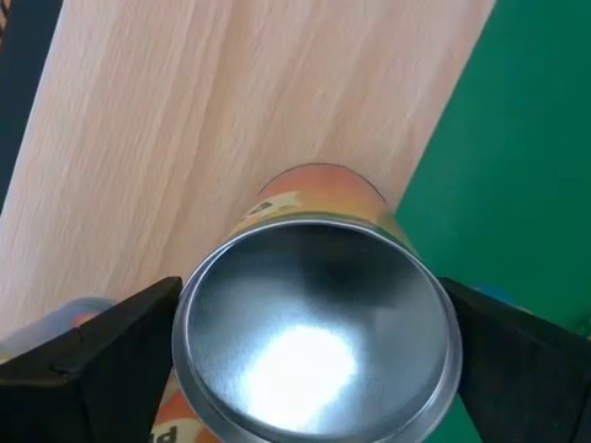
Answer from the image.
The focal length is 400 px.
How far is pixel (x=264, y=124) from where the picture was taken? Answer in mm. 190 millimeters.
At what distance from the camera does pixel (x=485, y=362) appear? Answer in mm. 83 millimeters.
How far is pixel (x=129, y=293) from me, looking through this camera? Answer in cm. 20.8 centimeters.
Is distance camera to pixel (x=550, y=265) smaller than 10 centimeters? Nope.
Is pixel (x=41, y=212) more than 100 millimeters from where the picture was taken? Yep.
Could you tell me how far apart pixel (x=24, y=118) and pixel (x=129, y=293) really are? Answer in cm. 130.3 centimeters.
